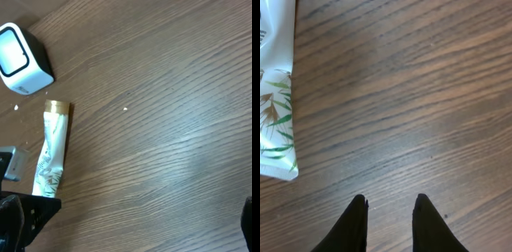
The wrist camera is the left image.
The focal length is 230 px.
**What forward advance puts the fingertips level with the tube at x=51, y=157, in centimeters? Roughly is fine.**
About 31 cm along the axis.

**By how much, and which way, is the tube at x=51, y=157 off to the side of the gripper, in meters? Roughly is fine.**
0.16 m to the left or so.

